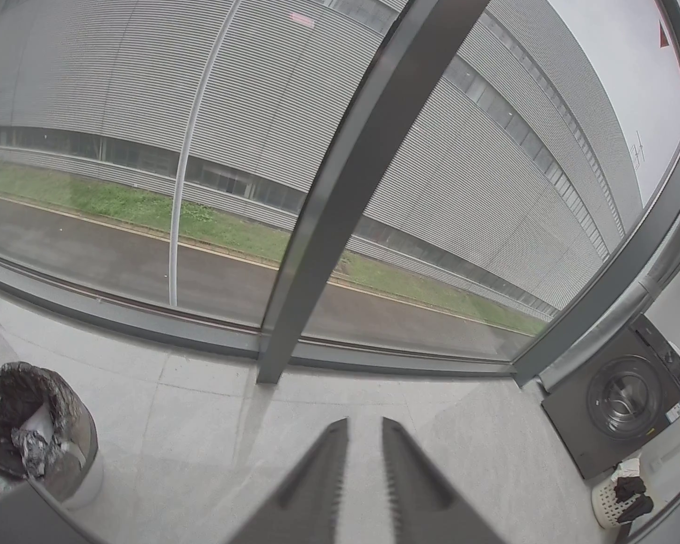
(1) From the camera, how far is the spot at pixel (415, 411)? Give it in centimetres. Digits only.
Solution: 76.8
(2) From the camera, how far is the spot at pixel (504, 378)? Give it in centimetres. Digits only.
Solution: 116.0
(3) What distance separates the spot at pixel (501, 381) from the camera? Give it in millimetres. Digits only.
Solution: 1127
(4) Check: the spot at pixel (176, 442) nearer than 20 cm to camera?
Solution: No
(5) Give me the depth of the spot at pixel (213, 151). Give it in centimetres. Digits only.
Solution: 44.5
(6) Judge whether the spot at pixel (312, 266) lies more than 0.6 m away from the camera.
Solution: No
